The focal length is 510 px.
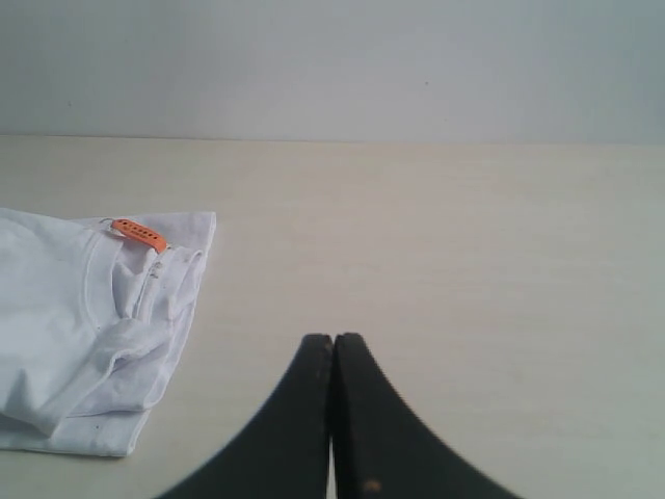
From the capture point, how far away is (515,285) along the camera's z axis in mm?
429

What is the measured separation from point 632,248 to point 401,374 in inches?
10.65

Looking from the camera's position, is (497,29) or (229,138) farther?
(229,138)

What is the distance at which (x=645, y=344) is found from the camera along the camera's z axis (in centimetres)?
37.7

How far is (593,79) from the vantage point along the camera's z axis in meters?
0.602

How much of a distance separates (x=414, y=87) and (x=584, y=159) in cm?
22.3

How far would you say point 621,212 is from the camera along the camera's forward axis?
0.523m

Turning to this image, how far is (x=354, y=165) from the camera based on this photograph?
610 millimetres

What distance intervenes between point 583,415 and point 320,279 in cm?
21.3

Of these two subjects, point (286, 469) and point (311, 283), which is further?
point (311, 283)

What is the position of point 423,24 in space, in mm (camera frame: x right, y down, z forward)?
(104, -229, 576)

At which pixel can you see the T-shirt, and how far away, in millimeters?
[88,322], 370 millimeters

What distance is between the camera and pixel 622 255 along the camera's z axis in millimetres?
465

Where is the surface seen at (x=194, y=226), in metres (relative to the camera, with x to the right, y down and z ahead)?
(-0.127, -0.003, 0.478)

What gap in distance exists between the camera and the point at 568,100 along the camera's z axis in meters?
0.619

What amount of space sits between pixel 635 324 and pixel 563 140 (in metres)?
0.325

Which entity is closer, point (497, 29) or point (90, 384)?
point (90, 384)

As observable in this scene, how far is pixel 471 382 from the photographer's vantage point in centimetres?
34.7
